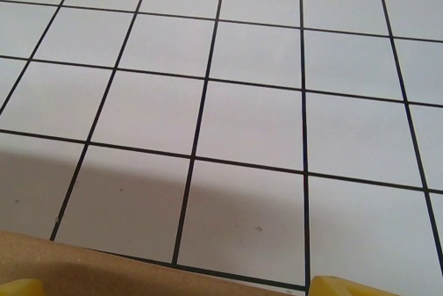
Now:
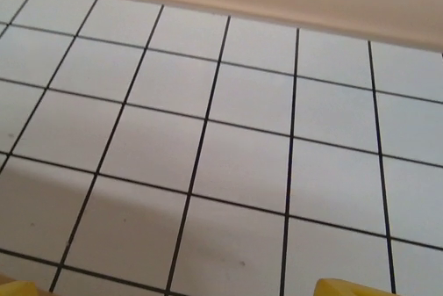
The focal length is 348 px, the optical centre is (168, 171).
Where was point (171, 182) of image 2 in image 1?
[171, 146]
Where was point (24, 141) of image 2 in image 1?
[6, 115]
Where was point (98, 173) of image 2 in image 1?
[89, 142]
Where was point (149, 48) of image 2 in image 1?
[140, 12]
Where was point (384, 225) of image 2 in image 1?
[419, 176]
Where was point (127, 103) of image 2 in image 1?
[118, 68]
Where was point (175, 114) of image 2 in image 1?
[172, 76]
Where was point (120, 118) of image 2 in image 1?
[111, 84]
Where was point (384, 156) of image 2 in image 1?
[411, 104]
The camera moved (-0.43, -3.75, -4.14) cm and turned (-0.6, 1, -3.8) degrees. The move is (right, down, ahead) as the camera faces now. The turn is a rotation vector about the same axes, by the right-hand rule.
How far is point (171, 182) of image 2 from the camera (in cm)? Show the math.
Match in image 1: (171, 146)
Lens distortion: small
With the camera's turn undone = (171, 146) rotated by (0.6, -1, 3.8) degrees = (167, 142)
Disparity in y = 142 - 182 = -40 px
Pixels from centre = 142 - 171 = -29 px
Depth = (focal length * move down - pixels from centre * move ahead) / disparity = (348 * (-3.75) - (-29) * (-4.14)) / (-40) = (-1305 - 120.06) / (-40) = -1425.06 / (-40) = 35.6 cm
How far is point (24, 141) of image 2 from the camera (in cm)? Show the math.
Match in image 1: (6, 115)
Lens distortion: small
With the camera's turn undone = (6, 115) rotated by (0.6, -1, 3.8) degrees = (2, 100)
Disparity in y = 100 - 141 = -41 px
Pixels from centre = 100 - 171 = -71 px
Depth = (focal length * move down - pixels from centre * move ahead) / disparity = (348 * (-3.75) - (-71) * (-4.14)) / (-41) = (-1305 - 293.94) / (-41) = -1598.94 / (-41) = 39.0 cm
